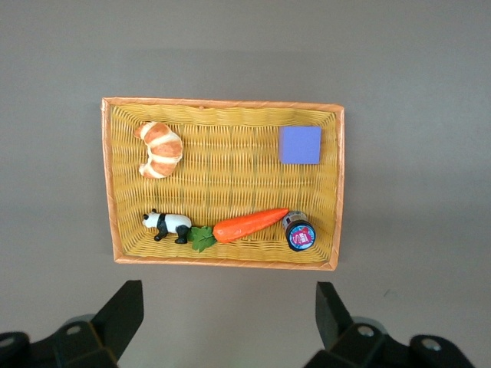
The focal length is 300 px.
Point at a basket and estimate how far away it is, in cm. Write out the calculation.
Pixel: (229, 175)
Opposite edges: (106, 180), (343, 187)
Apparent span = √((343 − 106)² + (187 − 180)²) = 237 px
Actual span ≈ 39.6 cm
Depth = focal length × actual span / apparent span = 300 × 39.6 / 237 = 50.1 cm
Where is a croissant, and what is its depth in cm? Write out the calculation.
Pixel: (164, 143)
Opposite edges: (155, 122), (163, 177)
Apparent span = √((163 − 155)² + (177 − 122)²) = 56 px
Actual span ≈ 9.6 cm
Depth = focal length × actual span / apparent span = 300 × 9.6 / 56 = 51.4 cm
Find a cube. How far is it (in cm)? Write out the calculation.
Pixel: (299, 147)
Opposite edges: (278, 145), (320, 145)
Apparent span = 320 − 278 = 42 px
Actual span ≈ 6.7 cm
Depth = focal length × actual span / apparent span = 300 × 6.7 / 42 = 47.9 cm
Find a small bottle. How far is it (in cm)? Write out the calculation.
Pixel: (299, 230)
Opposite edges: (285, 234), (311, 226)
Apparent span = √((311 − 285)² + (234 − 226)²) = 27 px
Actual span ≈ 4.5 cm
Depth = focal length × actual span / apparent span = 300 × 4.5 / 27 = 50.0 cm
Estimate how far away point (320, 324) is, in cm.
14.2
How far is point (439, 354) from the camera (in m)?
0.09
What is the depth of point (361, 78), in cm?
53.1
